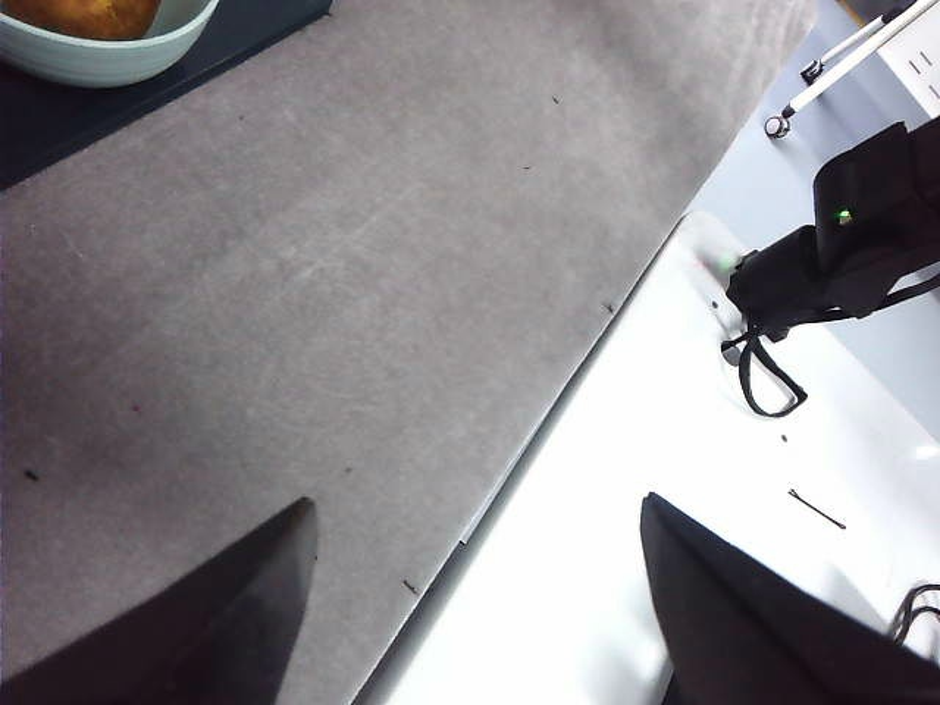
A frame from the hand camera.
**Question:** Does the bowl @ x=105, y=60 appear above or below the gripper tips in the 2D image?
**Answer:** above

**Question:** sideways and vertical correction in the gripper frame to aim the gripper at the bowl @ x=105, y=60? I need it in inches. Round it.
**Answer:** left 6 in and up 3 in

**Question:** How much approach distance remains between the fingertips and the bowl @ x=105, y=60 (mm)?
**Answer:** around 189 mm

